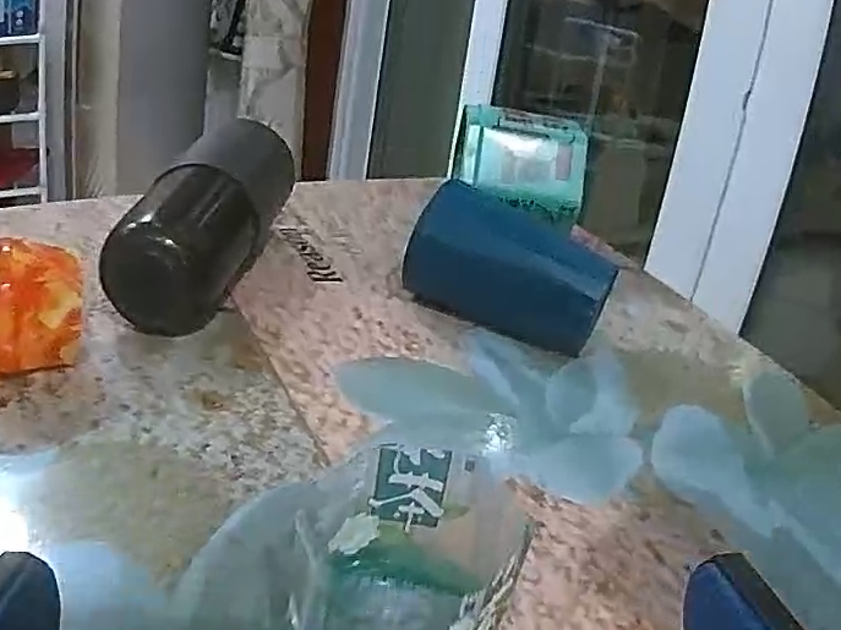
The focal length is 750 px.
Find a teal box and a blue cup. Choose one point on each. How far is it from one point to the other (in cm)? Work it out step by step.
Teal box: pixel (524, 158), depth ≈ 51.6 cm
Blue cup: pixel (484, 263), depth ≈ 42.3 cm
Difference across the image ≈ 9.6 cm
Depth difference = 51.6 − 42.3 = 9.3 cm
Straight-line distance = √(difference across the image² + depth difference²) = √(9.6² + 9.3²) = 13.4 cm
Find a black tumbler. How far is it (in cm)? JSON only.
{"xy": [178, 252], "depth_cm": 36.5}
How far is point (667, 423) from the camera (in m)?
0.387
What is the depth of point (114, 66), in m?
1.543
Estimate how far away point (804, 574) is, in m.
0.292
